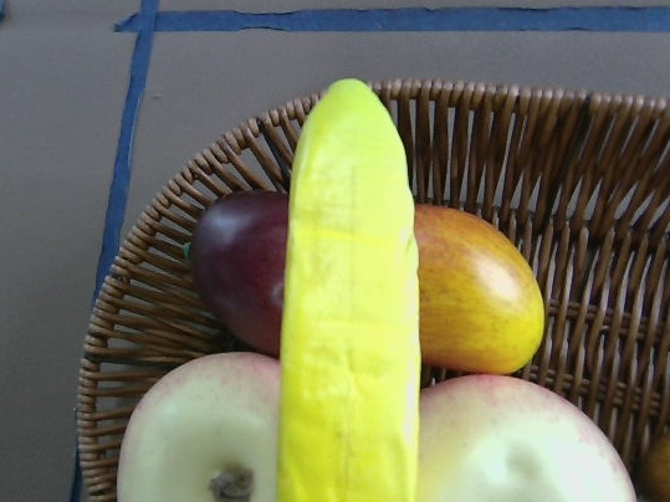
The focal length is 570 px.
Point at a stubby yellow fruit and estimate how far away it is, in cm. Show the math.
Location: (480, 298)
Endpoints: (477, 217), (484, 371)
Size in pixels = √((484 − 477)² + (371 − 217)²) = 154 px
Physical size ≈ 4.9 cm
Distance = focal length × physical size / size in pixels = 570 × 4.9 / 154 = 18.1 cm
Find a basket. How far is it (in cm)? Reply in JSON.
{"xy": [563, 168], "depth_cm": 19.9}
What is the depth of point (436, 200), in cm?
22.1
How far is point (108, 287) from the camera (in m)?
0.224
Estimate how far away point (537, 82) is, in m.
0.229
